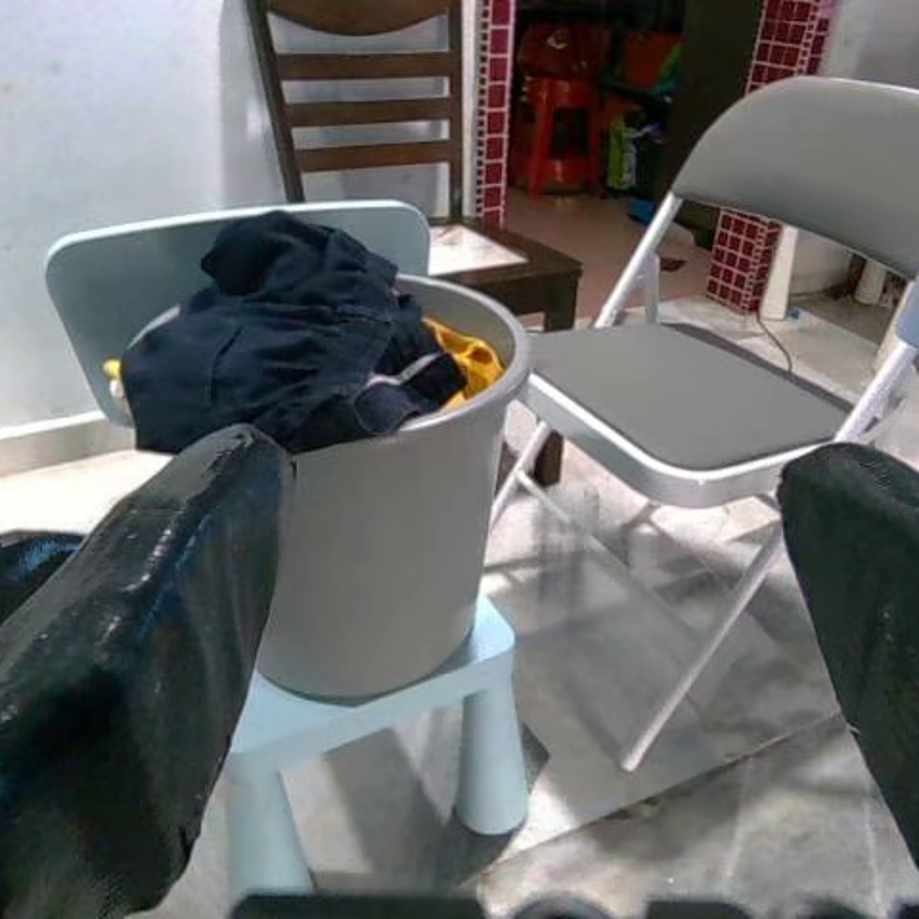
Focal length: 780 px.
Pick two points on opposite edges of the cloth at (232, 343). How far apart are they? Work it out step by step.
True size ≈ 23.6 cm
Opposite edges: (120, 368), (416, 304)
Size in pixels = sqrt((416 - 120)^2 + (368 - 304)^2) = 303 px
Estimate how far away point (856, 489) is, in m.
0.09
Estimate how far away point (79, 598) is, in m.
0.06
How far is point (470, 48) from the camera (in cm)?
151.0
